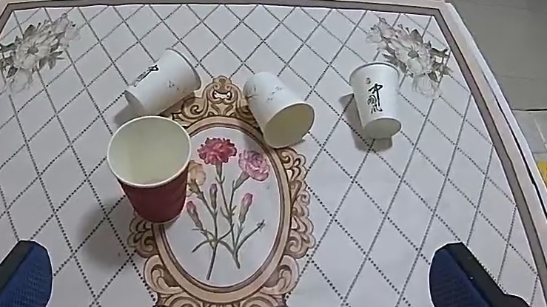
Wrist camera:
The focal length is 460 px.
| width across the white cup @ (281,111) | 6.2cm |
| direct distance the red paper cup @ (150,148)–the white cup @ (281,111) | 17.3cm |
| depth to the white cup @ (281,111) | 56.2cm |
